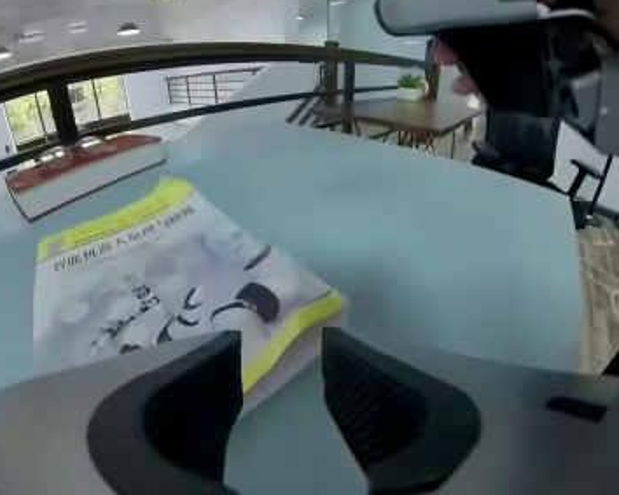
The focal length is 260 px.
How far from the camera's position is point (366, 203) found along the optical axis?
34.5cm

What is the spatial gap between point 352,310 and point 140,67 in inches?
34.59

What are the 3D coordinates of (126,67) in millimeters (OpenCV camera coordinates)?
(-531, -516, 552)

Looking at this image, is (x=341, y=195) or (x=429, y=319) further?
(x=341, y=195)

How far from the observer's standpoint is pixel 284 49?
916 mm

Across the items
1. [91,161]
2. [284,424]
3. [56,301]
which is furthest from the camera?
[91,161]

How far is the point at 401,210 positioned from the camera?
0.330 m

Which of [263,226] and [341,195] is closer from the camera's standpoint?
[263,226]

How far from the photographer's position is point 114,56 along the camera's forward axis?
0.503m

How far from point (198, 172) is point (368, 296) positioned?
0.364 meters

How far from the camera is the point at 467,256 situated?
0.258m

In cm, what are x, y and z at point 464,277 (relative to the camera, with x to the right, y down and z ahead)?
(14.5, 3.1, 23.5)

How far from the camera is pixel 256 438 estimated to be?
0.128 metres

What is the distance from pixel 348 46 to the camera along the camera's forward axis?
168.78 inches

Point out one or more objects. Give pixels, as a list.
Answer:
- book (146, 277)

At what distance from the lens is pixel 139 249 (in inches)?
8.62

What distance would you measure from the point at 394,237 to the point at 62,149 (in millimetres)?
547
